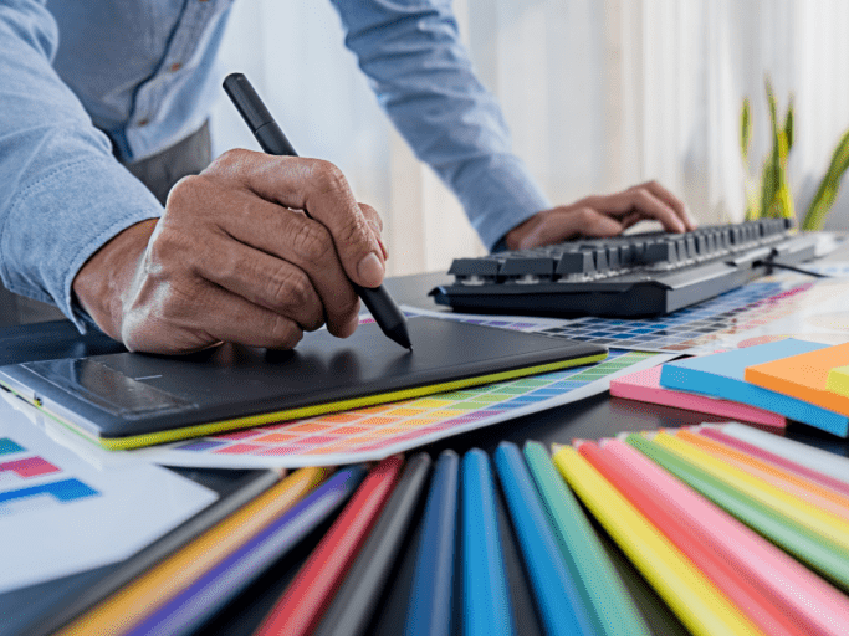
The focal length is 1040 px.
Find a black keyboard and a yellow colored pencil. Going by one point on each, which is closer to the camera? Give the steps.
Black keyboard: at (622, 272), depth ≈ 61.1 cm
Yellow colored pencil: at (194, 558), depth ≈ 23.7 cm
Comparison: 23.7 < 61.1
Answer: yellow colored pencil
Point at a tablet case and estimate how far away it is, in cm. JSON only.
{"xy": [275, 378], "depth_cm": 39.7}
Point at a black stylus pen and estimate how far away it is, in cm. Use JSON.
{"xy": [285, 148], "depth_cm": 50.7}
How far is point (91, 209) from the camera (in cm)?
52.3
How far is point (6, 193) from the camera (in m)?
0.54
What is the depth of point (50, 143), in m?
0.54
